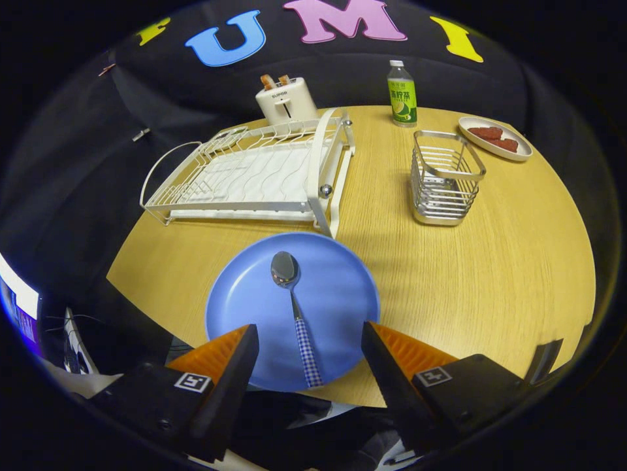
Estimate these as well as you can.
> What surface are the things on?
A light wooden table.
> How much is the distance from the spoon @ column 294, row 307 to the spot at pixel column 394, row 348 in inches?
5.9
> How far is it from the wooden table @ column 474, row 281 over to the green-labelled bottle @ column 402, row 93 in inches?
17.9
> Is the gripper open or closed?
The gripper is open.
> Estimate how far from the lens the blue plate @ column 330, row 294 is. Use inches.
9.2
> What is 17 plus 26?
17 plus 26 is 43.
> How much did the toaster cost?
Can't tell from the photo.
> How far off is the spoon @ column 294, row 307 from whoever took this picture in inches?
9.1
